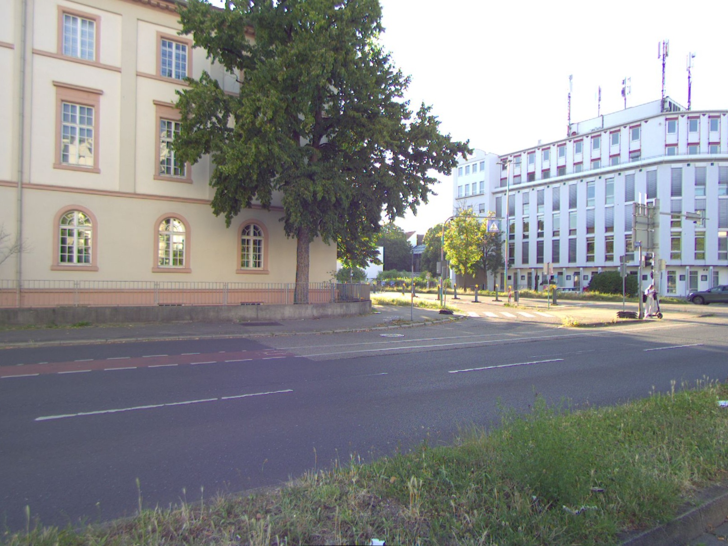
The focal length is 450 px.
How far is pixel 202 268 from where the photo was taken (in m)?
19.6

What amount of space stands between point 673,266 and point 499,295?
2760cm

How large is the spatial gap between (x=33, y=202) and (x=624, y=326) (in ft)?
72.2

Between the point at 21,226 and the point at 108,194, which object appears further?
the point at 108,194

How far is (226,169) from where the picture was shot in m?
13.7

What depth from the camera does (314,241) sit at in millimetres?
22525

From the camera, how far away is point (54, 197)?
55.3 feet

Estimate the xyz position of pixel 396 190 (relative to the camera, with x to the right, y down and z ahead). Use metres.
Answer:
(1.27, -3.18, 18.16)

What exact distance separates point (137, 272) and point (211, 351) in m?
10.8

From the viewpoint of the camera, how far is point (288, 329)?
1419 centimetres

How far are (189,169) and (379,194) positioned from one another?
336 inches

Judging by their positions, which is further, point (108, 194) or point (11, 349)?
point (108, 194)

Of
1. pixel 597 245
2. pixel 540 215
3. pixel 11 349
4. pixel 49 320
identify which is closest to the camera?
pixel 11 349

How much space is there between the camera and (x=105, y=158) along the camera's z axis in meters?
17.8

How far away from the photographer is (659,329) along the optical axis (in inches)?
600

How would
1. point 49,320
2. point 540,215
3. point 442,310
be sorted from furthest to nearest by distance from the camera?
point 540,215 → point 442,310 → point 49,320

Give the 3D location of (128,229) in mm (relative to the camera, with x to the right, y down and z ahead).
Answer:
(-9687, -1733, 18175)

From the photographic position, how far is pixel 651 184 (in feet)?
181

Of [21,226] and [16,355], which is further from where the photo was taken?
[21,226]

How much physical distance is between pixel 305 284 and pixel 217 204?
6083mm

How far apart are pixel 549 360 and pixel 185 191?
16.4m

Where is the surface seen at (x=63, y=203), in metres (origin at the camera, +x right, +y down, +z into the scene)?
(-11.60, -2.57, 16.97)

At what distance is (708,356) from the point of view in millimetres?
9281
